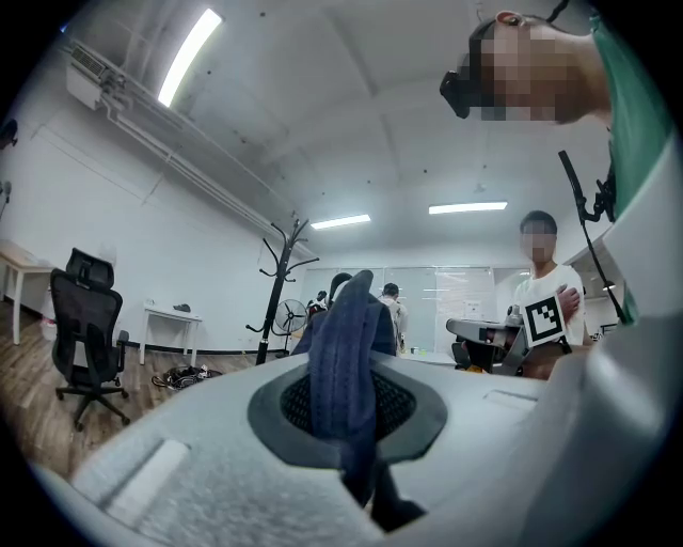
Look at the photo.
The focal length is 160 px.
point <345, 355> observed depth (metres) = 0.08
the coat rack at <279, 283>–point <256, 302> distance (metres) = 3.01
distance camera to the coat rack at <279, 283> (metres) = 0.91
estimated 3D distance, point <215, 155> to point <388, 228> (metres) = 4.22
